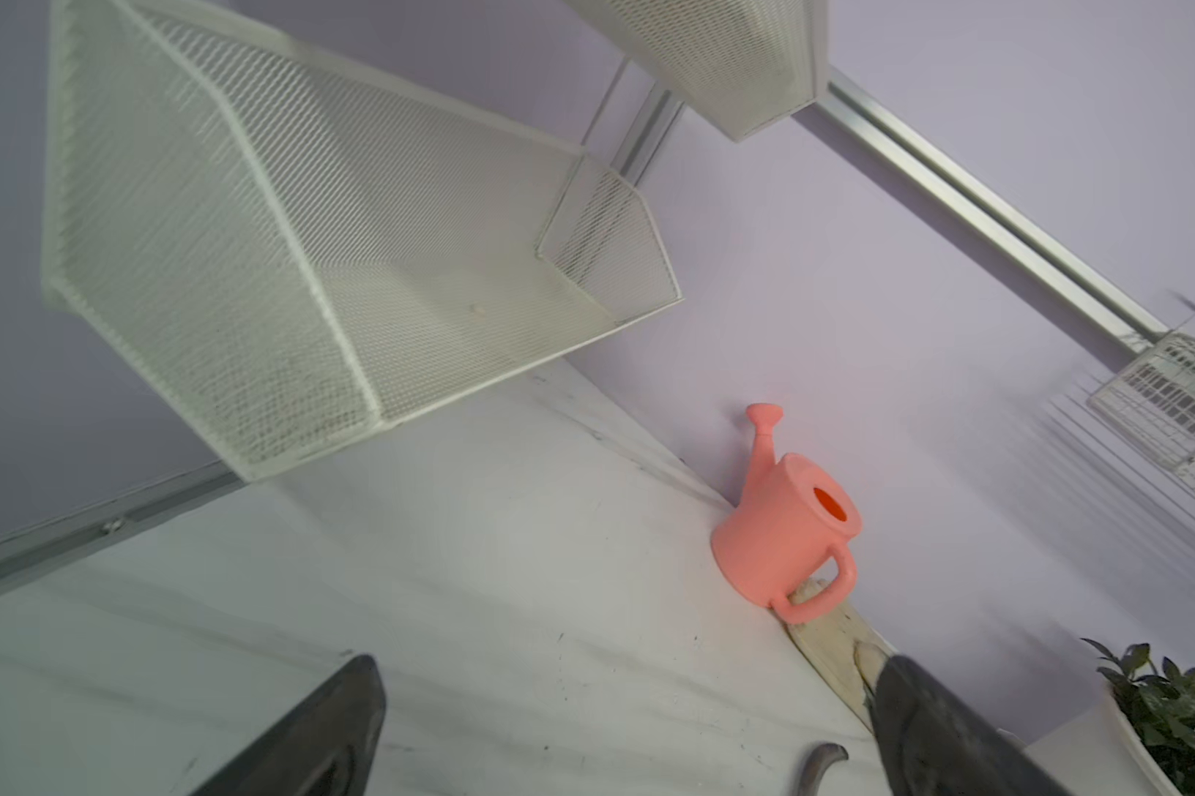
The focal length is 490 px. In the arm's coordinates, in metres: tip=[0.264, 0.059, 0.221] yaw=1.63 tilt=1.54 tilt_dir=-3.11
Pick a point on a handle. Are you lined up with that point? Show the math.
Handle: pixel (793, 614)
Spot straight below the gripper: below the image
Gap right in the image ≈ 0.292 m
Gap up in the image ≈ 0.264 m
Image right, in the arm's axes = (cos(yaw), sin(yaw)) = (cos(1.63), sin(1.63)) = (-0.059, 0.998)
Image up, in the arm's axes = (-sin(yaw), cos(yaw)) = (-0.998, -0.059)
Move = gap right × image right + gap up × image up = 0.292 × (-0.059, 0.998) + 0.264 × (-0.998, -0.059) = (-0.281, 0.276) m
Target = tip + move = (0.264, 0.059) + (-0.281, 0.276) = (-0.017, 0.335) m
Distance to move = √((-0.281)² + 0.276²) = 0.394 m
Lined up (within 0.02 m)? 0.394 ≥ 0.02, so no
